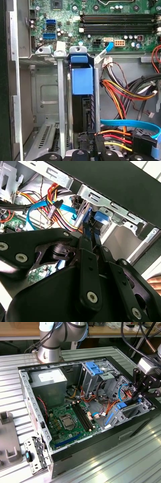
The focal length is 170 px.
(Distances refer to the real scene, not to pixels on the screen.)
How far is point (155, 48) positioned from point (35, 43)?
0.707ft

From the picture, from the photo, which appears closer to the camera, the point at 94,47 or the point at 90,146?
the point at 90,146

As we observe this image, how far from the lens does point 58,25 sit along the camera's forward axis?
0.299 meters

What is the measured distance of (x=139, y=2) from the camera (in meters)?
0.309

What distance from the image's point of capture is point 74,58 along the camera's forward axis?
16.1cm

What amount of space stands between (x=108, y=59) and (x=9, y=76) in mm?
204

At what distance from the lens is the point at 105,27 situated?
11.87 inches

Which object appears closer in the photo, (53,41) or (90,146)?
(90,146)

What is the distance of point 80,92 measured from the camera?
0.548 ft

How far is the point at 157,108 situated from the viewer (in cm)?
27.9

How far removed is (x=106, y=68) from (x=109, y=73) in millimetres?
13

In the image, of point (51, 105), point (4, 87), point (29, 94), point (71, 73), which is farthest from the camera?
point (51, 105)

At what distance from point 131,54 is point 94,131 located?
0.650ft

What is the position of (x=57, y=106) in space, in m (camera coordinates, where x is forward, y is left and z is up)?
(0.321, 0.044, -0.050)

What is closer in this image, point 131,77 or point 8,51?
point 8,51

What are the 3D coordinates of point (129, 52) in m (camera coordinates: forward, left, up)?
(0.318, -0.094, 0.054)

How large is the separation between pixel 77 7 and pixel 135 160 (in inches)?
10.76

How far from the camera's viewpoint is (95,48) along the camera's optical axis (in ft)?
1.011

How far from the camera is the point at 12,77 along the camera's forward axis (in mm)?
151

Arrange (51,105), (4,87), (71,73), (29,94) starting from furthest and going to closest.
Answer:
(51,105) → (29,94) → (71,73) → (4,87)

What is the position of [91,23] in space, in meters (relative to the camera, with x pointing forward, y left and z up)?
(0.301, -0.020, 0.103)

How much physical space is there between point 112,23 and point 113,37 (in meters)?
0.025

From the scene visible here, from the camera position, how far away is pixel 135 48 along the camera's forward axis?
0.312 metres
